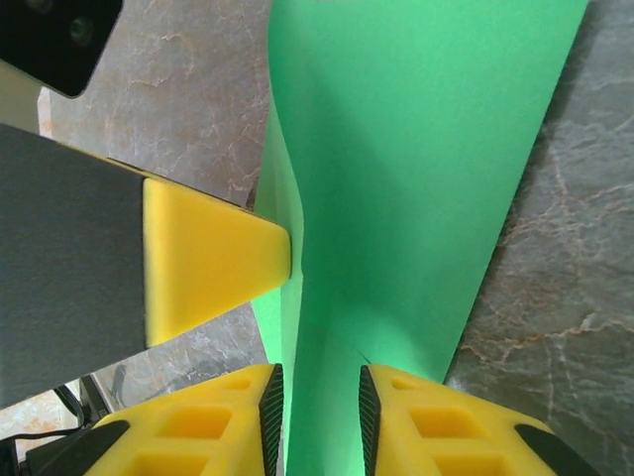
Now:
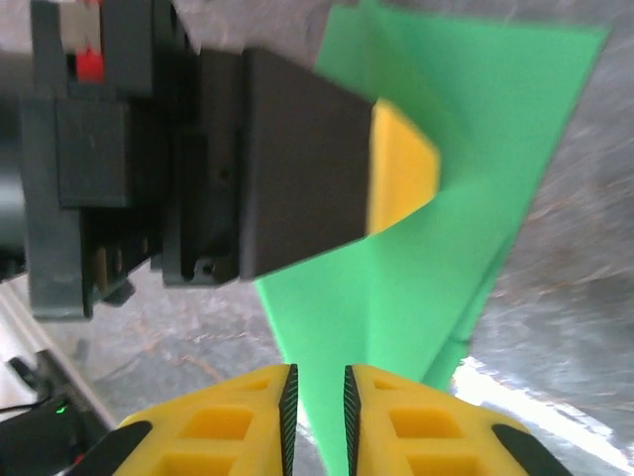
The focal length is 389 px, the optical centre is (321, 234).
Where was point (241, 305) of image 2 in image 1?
[220, 342]
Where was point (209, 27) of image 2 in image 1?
[179, 49]
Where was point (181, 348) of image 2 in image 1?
[178, 383]
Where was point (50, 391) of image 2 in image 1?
[86, 415]
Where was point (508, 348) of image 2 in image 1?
hidden
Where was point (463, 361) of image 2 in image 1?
hidden
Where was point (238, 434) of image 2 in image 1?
on the gripper
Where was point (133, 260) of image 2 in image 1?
moved
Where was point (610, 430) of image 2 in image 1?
out of view
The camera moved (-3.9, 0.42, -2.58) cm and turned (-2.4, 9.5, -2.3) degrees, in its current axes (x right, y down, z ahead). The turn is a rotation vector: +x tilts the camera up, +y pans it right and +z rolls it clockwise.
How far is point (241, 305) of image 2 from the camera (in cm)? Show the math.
Match in image 1: (220, 342)
Lens distortion: small
Without the rotation = (220, 342) rotated by (2.4, -9.5, 2.3) degrees = (145, 325)
Shift in x = 145 − 241 = -96 px
Pixels from centre = 145 − 321 = -176 px
Depth = (focal length × move right − pixels from centre × move ahead) ÷ shift = (389 × (-3.9) − (-176) × (-2.58)) ÷ (-96) = (-1517.1 − 454.08) ÷ (-96) = -1971.18 ÷ (-96) = 20.5 cm
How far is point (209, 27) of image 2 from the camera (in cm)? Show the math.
Match in image 1: (179, 49)
Lens distortion: small
Without the rotation = (179, 49) rotated by (2.4, -9.5, 2.3) degrees = (105, 5)
Shift in x = 105 − 209 = -104 px
Pixels from centre = 105 − 321 = -216 px
Depth = (focal length × move right − pixels from centre × move ahead) ÷ shift = (389 × (-3.9) − (-216) × (-2.58)) ÷ (-104) = (-1517.1 − 557.28) ÷ (-104) = -2074.38 ÷ (-104) = 19.9 cm
